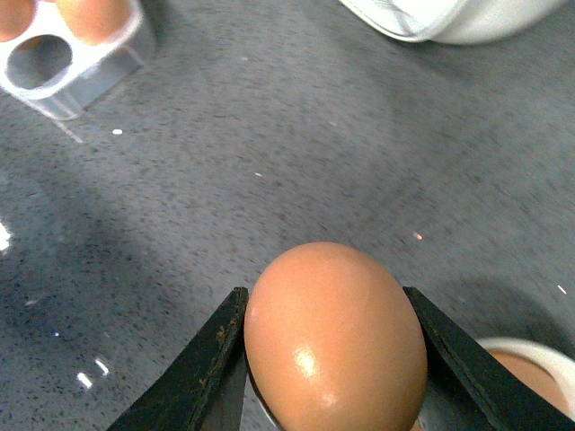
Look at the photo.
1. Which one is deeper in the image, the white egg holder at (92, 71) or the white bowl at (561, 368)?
the white egg holder
